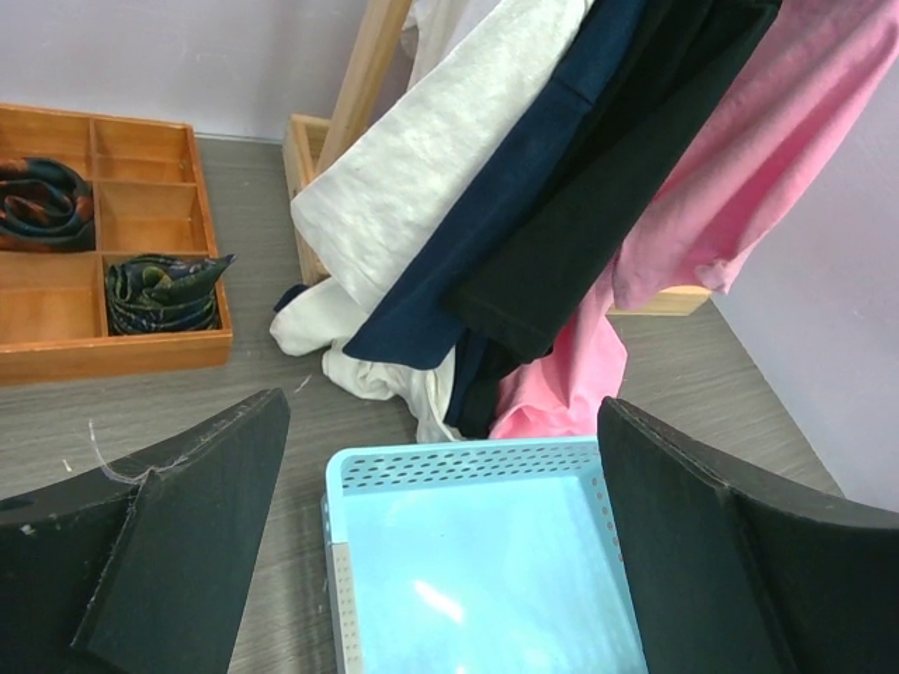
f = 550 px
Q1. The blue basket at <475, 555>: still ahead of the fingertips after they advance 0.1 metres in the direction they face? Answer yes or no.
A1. No

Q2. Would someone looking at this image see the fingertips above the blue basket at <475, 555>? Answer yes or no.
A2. Yes

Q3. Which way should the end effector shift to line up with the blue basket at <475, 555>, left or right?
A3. Right

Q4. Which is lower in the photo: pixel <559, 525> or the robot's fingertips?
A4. Pixel <559, 525>

